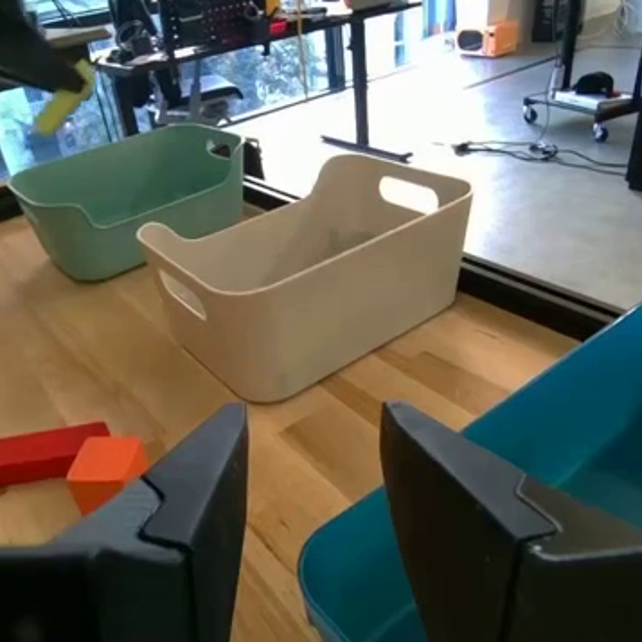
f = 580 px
(1) Where, right or left, would the red block located at [31, 457] be in a top-bottom flipped copy of the picture?
Solution: left
(2) To centre the red block located at [31, 457], which direction would be counterproductive to pan, right or left?
Solution: right
